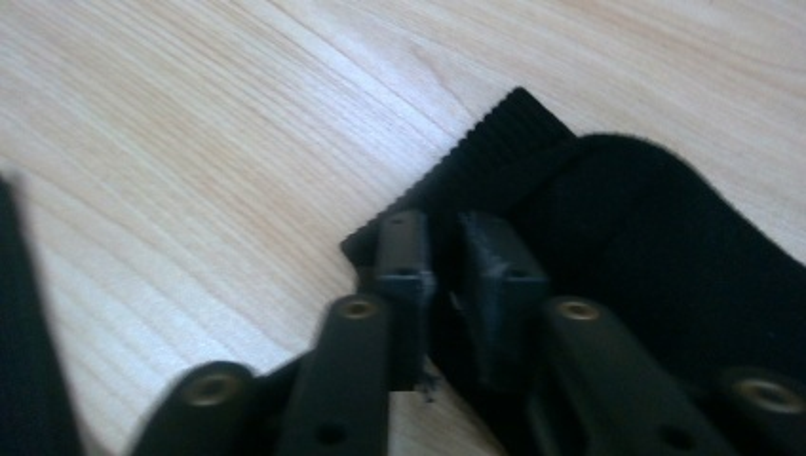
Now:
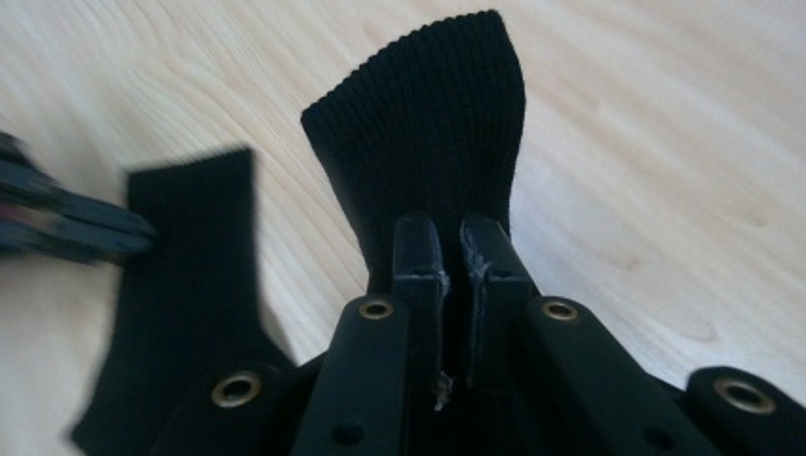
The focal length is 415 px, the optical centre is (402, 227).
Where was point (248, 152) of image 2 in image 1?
[7, 190]
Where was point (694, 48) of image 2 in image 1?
out of view
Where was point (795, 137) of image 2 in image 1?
out of view
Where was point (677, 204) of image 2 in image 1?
[733, 84]
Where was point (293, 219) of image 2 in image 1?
[117, 286]
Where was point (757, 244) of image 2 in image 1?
out of view
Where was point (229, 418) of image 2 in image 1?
on the gripper
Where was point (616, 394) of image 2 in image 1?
on the gripper
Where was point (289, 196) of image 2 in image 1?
[101, 247]
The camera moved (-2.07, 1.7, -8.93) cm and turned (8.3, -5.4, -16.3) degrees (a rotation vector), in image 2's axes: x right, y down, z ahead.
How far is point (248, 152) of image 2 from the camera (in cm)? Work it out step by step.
Same point in image 1: (7, 190)
Lens distortion: small
Without the rotation = (7, 190) rotated by (-8.3, 5.4, 16.3) degrees = (97, 156)
Shift in x = 97 - 248 = -151 px
Pixels from centre = 97 - 402 = -305 px
Depth = (focal length * move right - pixels from centre * move ahead) / shift = (415 * (-2.07) - (-305) * (-8.93)) / (-151) = (-859.05 - 2723.65) / (-151) = -3582.7 / (-151) = 23.7 cm
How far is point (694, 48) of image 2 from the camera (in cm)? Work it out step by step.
Same point in image 1: out of view, so can't triangulate
Depth ~ 24.5 cm
